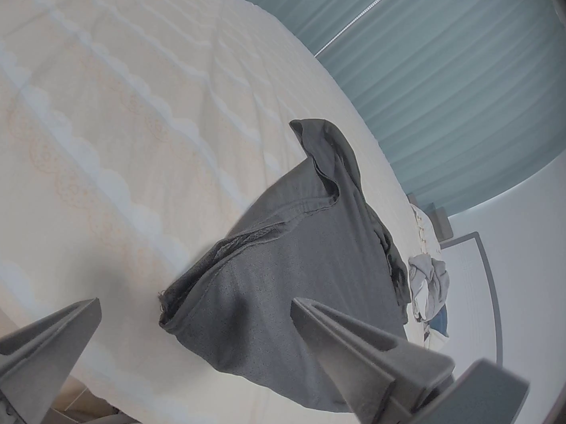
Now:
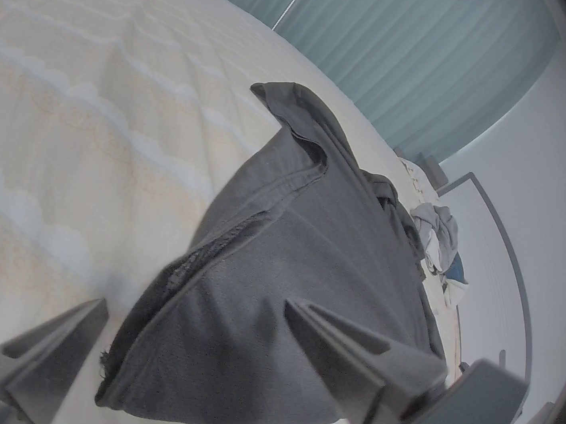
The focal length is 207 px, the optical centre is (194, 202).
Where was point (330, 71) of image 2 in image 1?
[362, 106]
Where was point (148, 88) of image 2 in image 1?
[227, 127]
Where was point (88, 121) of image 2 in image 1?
[190, 153]
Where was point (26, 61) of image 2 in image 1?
[134, 79]
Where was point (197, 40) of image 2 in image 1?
[258, 77]
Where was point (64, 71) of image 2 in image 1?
[167, 100]
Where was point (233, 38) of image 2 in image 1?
[285, 72]
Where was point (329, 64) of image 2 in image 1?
[362, 99]
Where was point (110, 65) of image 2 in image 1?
[200, 100]
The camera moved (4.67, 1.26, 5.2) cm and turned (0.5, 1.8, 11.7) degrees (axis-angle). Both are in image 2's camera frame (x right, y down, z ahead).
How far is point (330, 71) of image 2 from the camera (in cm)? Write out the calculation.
Same point in image 1: (362, 106)
Lens distortion: too large to triangulate
Estimated depth ≈ 111.9 cm
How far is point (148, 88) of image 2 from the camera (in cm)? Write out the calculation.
Same point in image 1: (227, 127)
Lens distortion: too large to triangulate
Estimated depth ≈ 14.8 cm
